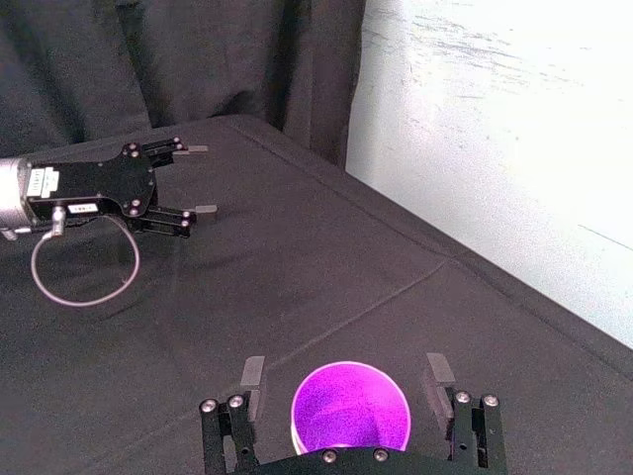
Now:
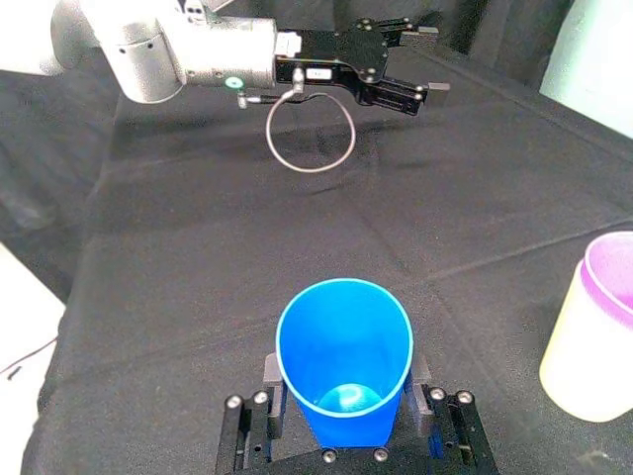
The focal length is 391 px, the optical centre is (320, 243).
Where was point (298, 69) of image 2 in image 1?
[57, 208]
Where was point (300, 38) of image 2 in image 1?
[57, 173]
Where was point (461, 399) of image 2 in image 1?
on the gripper
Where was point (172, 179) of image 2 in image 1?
out of view
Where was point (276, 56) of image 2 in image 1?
[28, 198]
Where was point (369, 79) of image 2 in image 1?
[133, 213]
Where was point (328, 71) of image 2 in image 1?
[93, 205]
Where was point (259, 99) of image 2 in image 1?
[29, 229]
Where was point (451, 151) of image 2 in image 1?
[252, 243]
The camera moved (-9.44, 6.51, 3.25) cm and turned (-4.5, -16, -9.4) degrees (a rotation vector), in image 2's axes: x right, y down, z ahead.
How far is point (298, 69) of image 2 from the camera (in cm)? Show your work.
Match in image 1: (57, 208)
Lens distortion: small
Corrected for the turn = (57, 208) rotated by (4.5, 16, 9.4) degrees = (201, 154)
Shift in x = 201 - 298 = -97 px
Pixels from centre = 201 - 320 = -119 px
Depth = (focal length × move right - pixels from centre × move ahead) / shift = (391 × (-9.44) - (-119) × 3.25) / (-97) = (-3691.04 - (-386.75)) / (-97) = -3304.29 / (-97) = 34.1 cm
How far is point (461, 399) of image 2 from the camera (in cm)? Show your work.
Match in image 1: it moves with the camera, so can't triangulate
Estimated depth ≈ 15.0 cm
